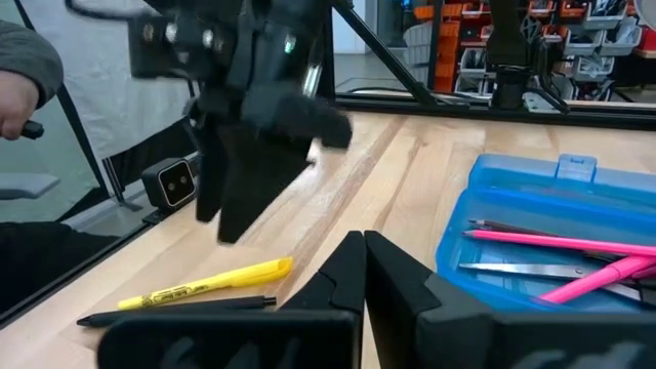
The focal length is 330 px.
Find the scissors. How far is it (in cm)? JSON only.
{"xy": [637, 290], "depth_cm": 23.2}
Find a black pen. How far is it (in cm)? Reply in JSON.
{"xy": [98, 321], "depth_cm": 23.9}
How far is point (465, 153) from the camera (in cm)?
47.4
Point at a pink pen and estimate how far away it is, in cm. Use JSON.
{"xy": [631, 264], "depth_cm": 23.8}
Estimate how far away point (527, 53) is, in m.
0.529
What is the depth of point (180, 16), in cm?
17.9
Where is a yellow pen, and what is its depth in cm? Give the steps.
Location: (260, 273)
Edges: (119, 308), (291, 265)
Size in pixels = √((291 − 119)² + (308 − 265)²) = 177 px
Real size ≈ 13.4 cm
Depth = focal length × real size / size in pixels = 330 × 13.4 / 177 = 25.0 cm
